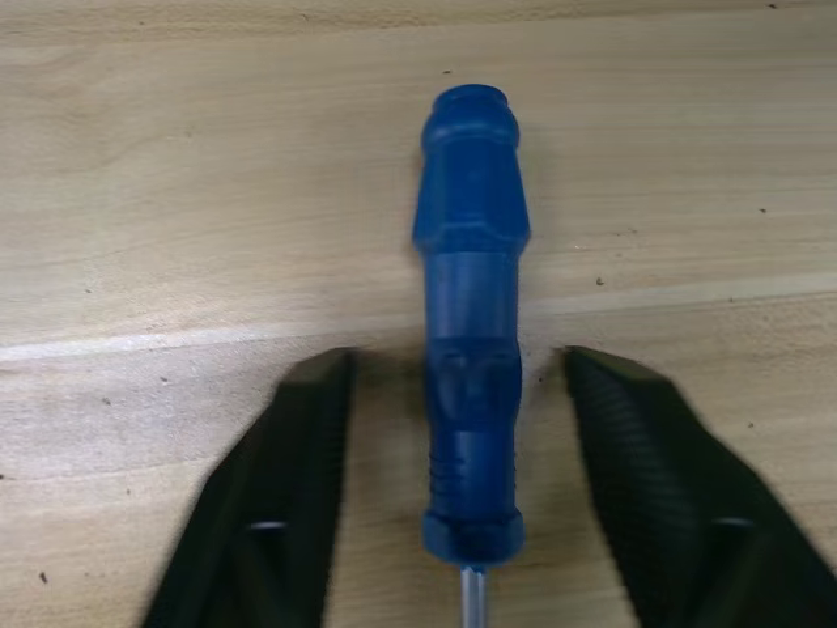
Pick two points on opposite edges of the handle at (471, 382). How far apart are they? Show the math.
True size ≈ 8.8 cm
Opposite edges: (471, 85), (471, 564)
Size in pixels = 564 − 85 = 479 px
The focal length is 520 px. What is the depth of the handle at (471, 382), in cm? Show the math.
Distance from the camera = focal length × true size / size in pixels = 520 × 8.8 / 479 = 9.6 cm
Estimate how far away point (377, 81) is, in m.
0.116
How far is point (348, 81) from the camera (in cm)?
11.5
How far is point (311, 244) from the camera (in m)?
0.110
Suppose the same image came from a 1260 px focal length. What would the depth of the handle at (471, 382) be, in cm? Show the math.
Distance from the camera = focal length × true size / size in pixels = 1260 × 8.8 / 479 = 23.1 cm
